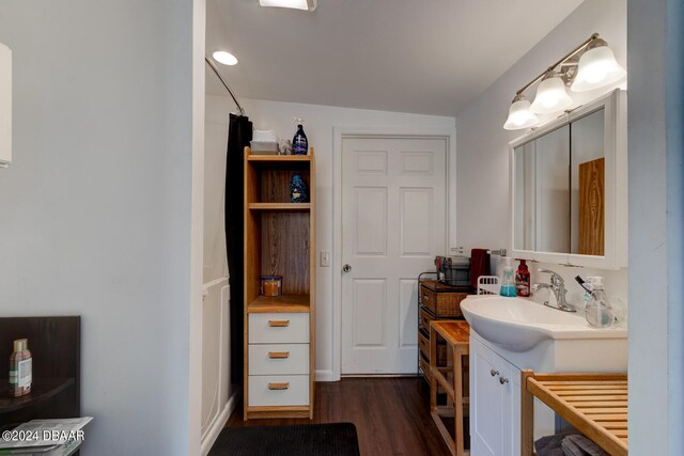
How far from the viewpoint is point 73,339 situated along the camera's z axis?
1023 millimetres

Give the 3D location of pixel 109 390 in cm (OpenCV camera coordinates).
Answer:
(-79, 55, 105)

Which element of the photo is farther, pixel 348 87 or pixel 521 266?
pixel 348 87

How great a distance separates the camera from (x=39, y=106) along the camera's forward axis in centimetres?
103

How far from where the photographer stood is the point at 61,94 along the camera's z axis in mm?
1047

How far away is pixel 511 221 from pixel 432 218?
3.29ft

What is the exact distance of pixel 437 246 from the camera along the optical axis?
273 centimetres

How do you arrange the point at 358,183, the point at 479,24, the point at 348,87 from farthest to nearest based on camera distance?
the point at 358,183 → the point at 348,87 → the point at 479,24

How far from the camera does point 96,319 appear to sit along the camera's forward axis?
105 centimetres

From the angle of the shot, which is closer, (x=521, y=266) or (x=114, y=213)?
(x=114, y=213)

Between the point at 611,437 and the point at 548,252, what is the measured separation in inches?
36.5

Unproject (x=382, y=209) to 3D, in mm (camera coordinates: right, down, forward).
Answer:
(355, -161, 2729)

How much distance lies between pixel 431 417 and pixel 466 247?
126cm

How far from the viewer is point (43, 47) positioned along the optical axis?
3.39 ft

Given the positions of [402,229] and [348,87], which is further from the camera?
[402,229]

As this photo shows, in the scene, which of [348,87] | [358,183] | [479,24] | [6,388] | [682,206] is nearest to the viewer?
[682,206]

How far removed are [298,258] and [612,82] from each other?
2128 mm

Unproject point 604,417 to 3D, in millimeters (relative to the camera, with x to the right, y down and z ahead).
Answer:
(669, 482, 784)

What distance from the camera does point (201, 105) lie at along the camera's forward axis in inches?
44.3

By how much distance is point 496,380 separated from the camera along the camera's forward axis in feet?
4.34

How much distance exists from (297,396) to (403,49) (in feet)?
7.39

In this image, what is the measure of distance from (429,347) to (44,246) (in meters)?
2.19

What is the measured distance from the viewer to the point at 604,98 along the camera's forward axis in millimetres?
1166
